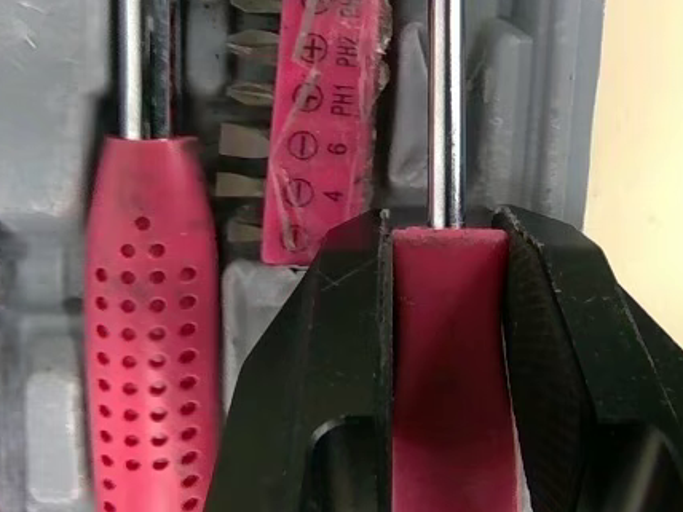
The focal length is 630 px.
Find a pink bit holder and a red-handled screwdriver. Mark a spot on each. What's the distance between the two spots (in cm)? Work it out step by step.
Pink bit holder: pixel (327, 102), depth ~ 10.3 cm
Red-handled screwdriver: pixel (444, 40), depth ~ 10.1 cm
Offset in the image plane ~ 2.1 cm
Depth offset = 10.3 - 10.1 = 0.2 cm
Total distance = sqrt(offset in the image plane**2 + depth offset**2) = sqrt(2.1**2 + 0.2**2) = 2.1 cm
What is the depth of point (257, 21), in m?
0.103
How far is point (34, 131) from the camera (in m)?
0.099
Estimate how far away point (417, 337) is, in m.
0.086
